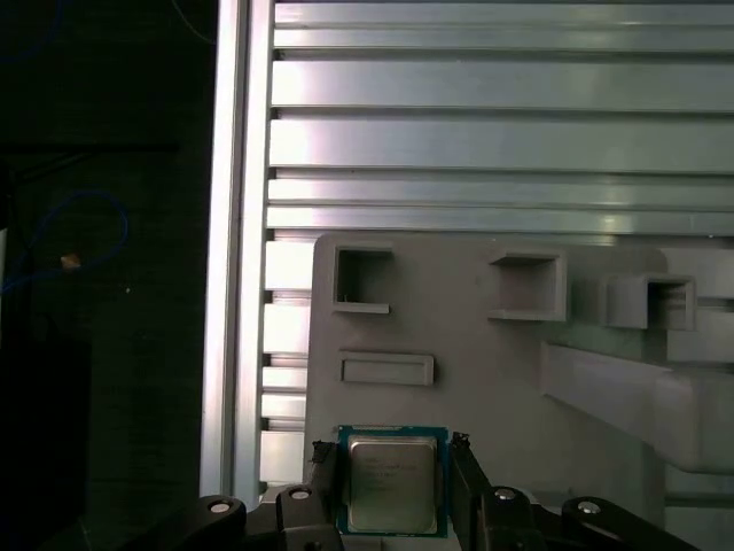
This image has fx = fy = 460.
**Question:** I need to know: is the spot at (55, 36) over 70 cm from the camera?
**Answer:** yep

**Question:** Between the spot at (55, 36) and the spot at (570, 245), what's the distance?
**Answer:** about 146.8 cm

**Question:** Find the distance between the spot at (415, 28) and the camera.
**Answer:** about 29.7 cm

